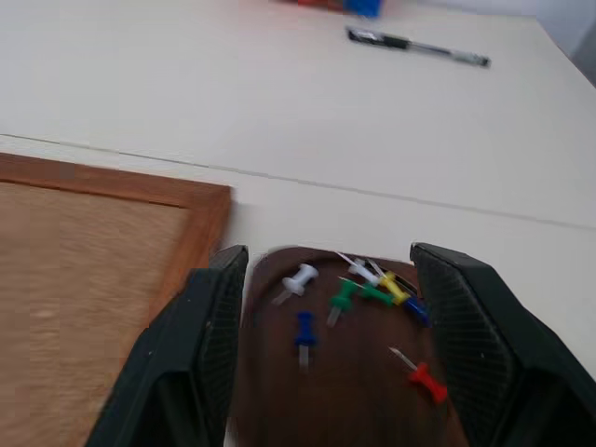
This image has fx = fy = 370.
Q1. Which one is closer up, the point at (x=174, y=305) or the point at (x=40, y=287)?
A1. The point at (x=174, y=305) is the nearer one.

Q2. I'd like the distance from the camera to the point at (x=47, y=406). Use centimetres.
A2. Its depth is about 12.0 cm.

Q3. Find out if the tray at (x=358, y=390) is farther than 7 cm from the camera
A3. yes

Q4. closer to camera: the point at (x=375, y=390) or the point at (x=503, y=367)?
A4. The point at (x=503, y=367) is nearer the lens.

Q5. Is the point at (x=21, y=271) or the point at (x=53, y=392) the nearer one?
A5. That would be the point at (x=53, y=392).

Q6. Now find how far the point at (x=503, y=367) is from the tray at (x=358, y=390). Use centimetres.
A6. Around 8.8 cm, point to point.

